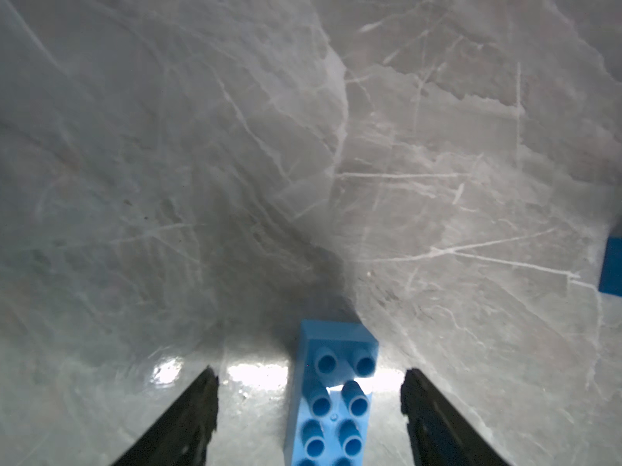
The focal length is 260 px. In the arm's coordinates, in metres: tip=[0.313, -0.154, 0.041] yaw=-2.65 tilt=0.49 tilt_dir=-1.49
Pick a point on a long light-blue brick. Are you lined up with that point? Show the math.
Long light-blue brick: at (331, 404)
Spot straight below the gripper: (311, 367)
Error right in the picture: about 0.008 m
Error up in the picture: about -0.013 m
Picture right, in the arm's axes = (cos(yaw), sin(yaw)) = (cos(-2.65), sin(-2.65)) = (-0.882, -0.472)
Picture up, in the arm's axes = (-sin(yaw), cos(yaw)) = (0.472, -0.882)
Move = error right * picture right + error up * picture up = 0.008 * (-0.882, -0.472) + (-0.013) * (0.472, -0.882) = (-0.013, 0.008) m
Target = tip + move = (0.313, -0.154) + (-0.013, 0.008) = (0.300, -0.146) m
Distance to move = sqrt((-0.013)^2 + 0.008^2) = 0.015 m
Lined up (within 0.02 m)? 0.015 < 0.02, so yes
